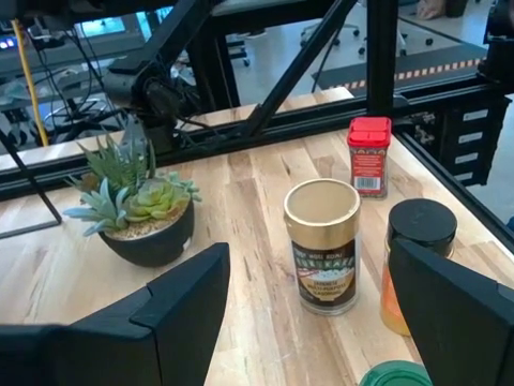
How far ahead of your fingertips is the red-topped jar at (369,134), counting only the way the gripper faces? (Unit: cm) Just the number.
30.0
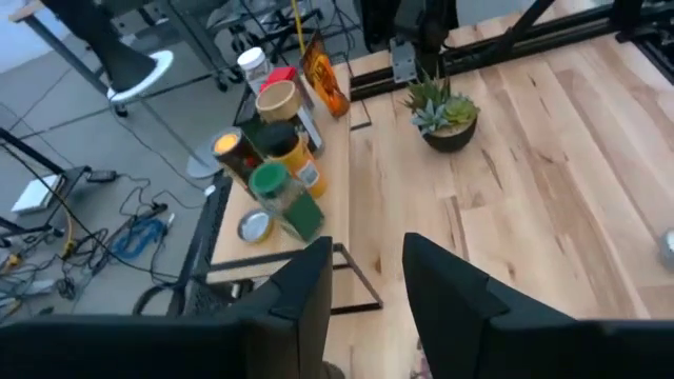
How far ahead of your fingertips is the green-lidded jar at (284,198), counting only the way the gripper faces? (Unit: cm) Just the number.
24.6
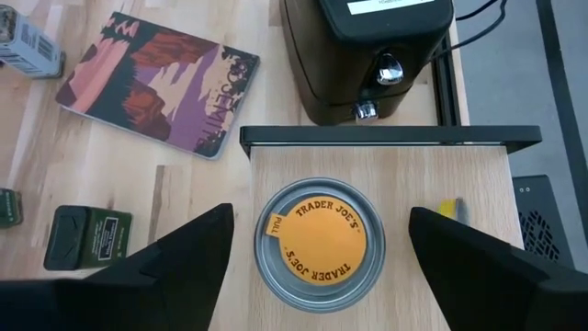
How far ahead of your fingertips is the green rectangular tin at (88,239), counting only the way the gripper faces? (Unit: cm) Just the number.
13.8
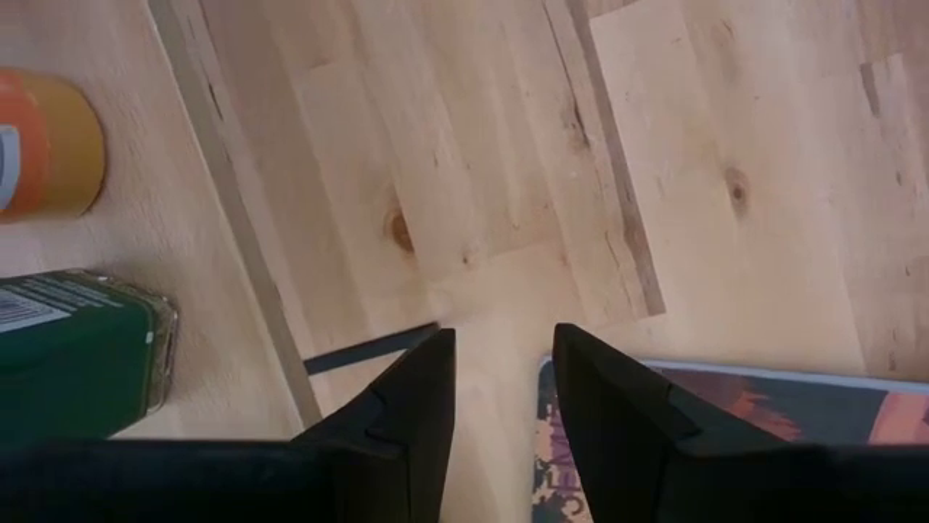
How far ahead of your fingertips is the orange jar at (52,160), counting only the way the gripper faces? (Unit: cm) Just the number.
4.1
